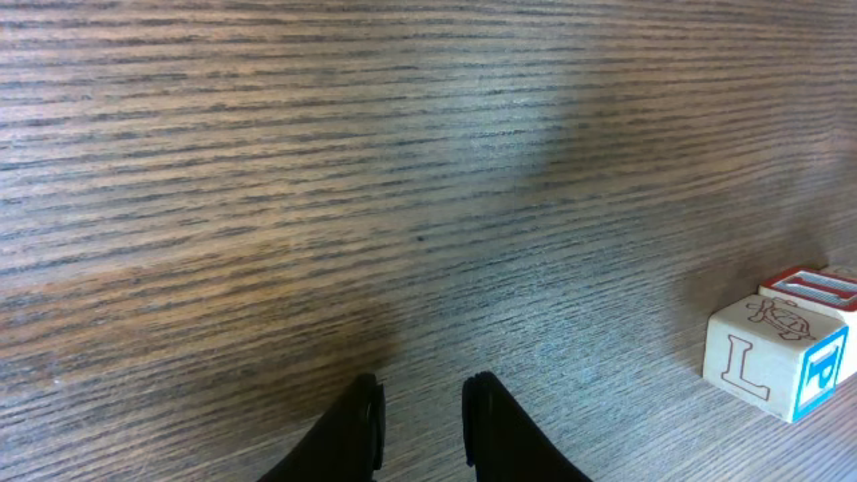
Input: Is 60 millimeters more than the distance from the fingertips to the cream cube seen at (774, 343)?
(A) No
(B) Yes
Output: (A) No
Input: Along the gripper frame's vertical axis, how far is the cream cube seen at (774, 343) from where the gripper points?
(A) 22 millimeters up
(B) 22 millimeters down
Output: (B) 22 millimeters down
